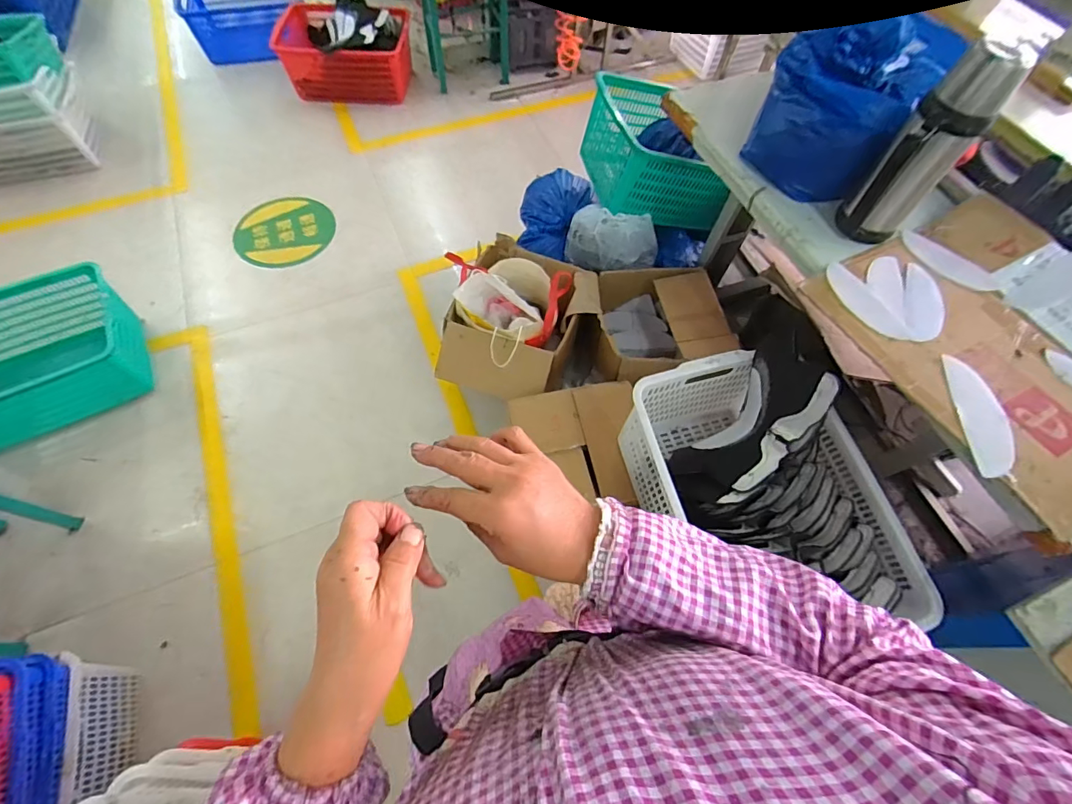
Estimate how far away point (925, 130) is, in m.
0.795
